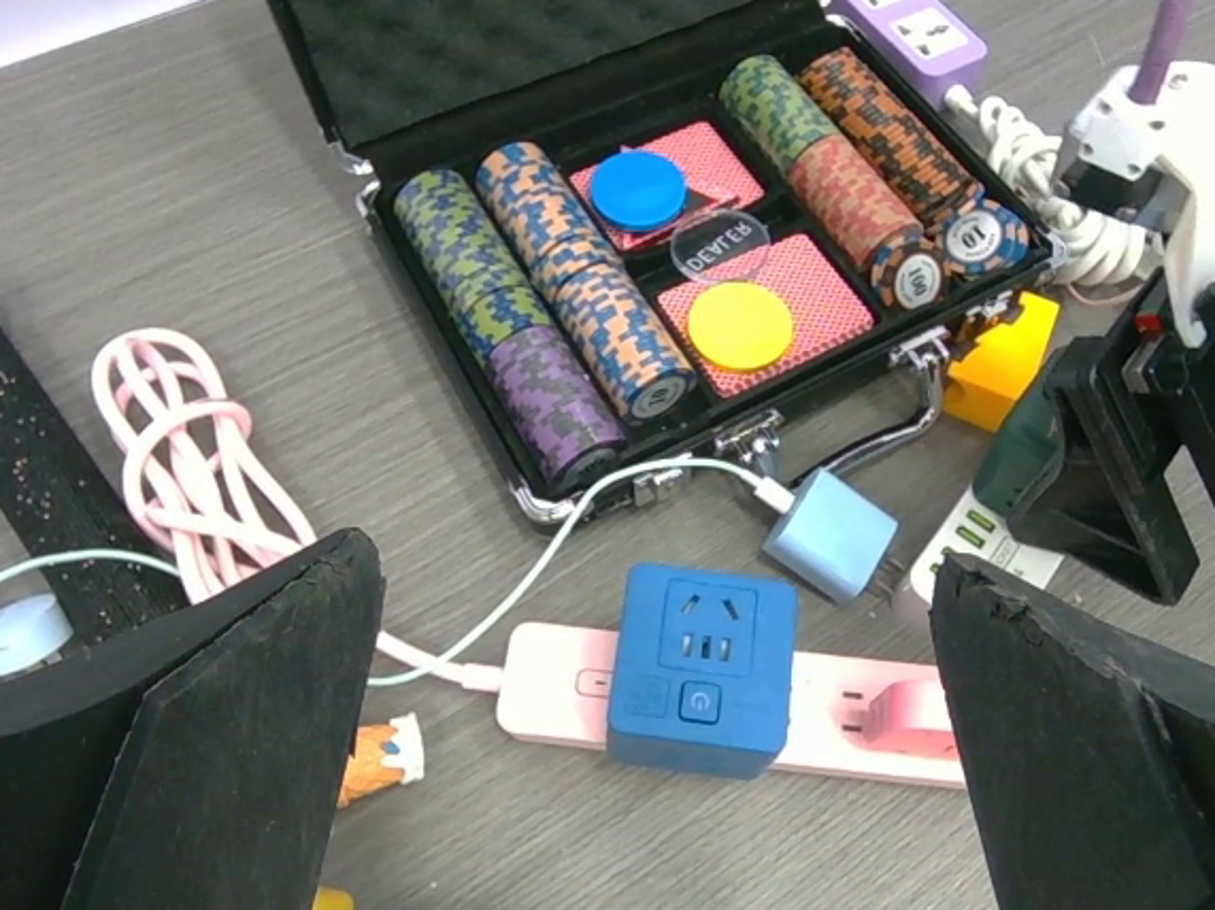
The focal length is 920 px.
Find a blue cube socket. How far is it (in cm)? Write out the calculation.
Position in the image: (698, 664)
Edges: (615, 661), (790, 682)
Apparent size = sqrt((790 - 615)**2 + (682 - 661)**2) = 176 px
True size ~ 5.8 cm
Depth = focal length * true size / apparent size = 920 * 5.8 / 176 = 30.3 cm
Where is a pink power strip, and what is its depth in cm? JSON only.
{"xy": [847, 721], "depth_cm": 35.7}
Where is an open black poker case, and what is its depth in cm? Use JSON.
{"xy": [477, 26], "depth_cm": 45.9}
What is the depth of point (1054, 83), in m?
0.567
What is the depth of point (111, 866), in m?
0.076
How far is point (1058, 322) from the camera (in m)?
0.480
